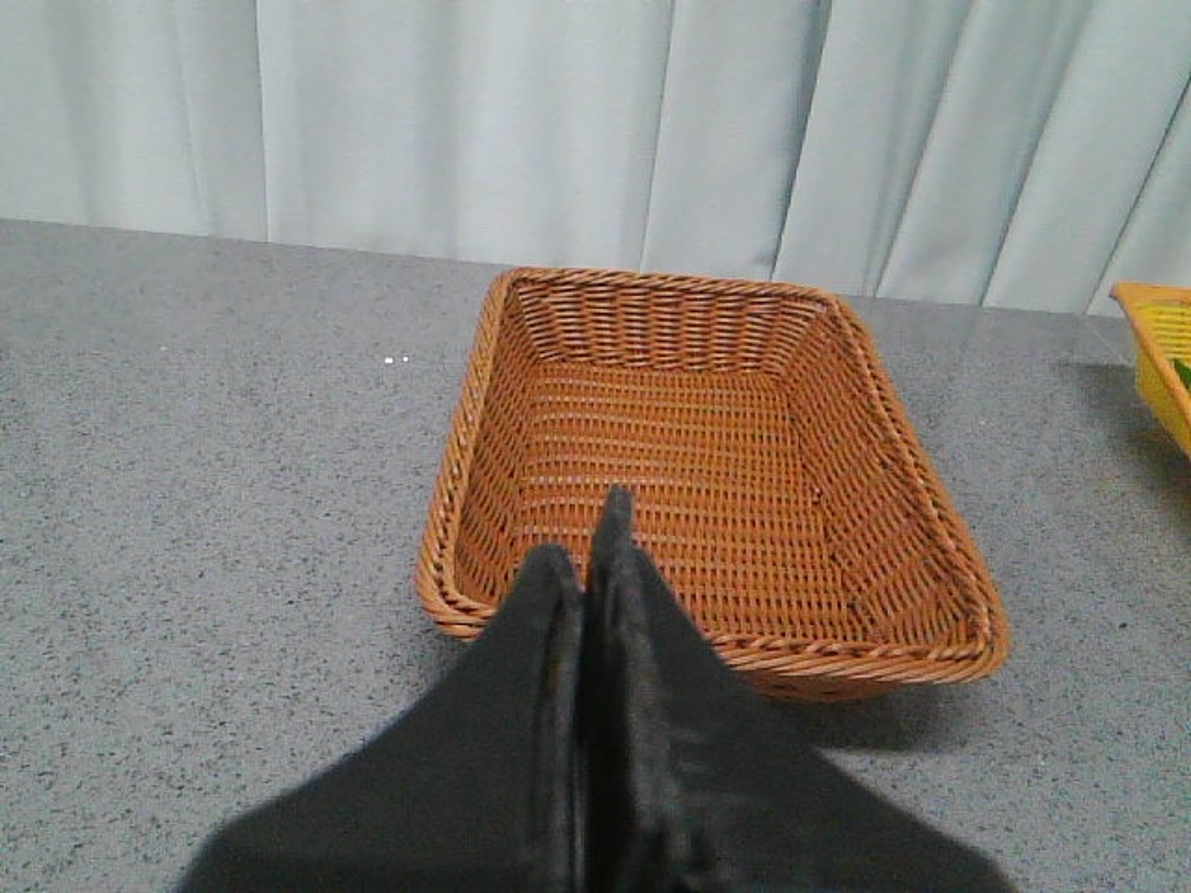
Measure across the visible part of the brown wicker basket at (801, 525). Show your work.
Real size ≈ 24.9 cm
Opposite edges: (453, 428), (963, 524)
Size in pixels = sqrt((963 - 453)^2 + (524 - 428)^2) = 519 px
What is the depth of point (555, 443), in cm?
55.0
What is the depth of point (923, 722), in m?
0.41
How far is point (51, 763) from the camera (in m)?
0.36
